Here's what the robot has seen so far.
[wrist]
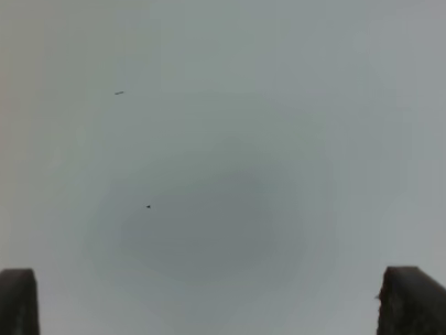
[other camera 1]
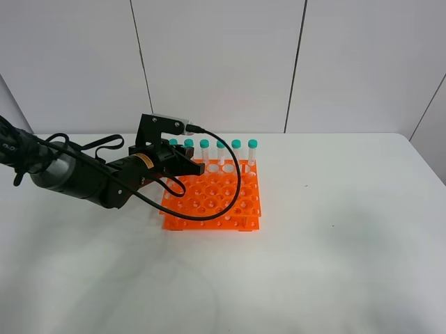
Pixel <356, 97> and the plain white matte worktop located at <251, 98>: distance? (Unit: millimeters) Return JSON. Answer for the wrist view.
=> {"answer_mm": 80}
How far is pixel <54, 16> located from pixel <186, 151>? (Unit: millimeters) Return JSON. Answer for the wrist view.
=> {"answer_mm": 203}
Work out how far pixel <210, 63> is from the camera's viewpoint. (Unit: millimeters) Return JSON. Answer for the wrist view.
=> {"answer_mm": 548}
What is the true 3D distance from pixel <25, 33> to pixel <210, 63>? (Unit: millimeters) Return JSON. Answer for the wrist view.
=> {"answer_mm": 166}
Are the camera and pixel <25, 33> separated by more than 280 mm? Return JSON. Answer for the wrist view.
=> {"answer": true}
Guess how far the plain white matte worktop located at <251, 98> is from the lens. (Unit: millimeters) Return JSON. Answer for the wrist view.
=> {"answer_mm": 520}
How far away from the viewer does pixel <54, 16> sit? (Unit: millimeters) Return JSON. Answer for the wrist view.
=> {"answer_mm": 589}
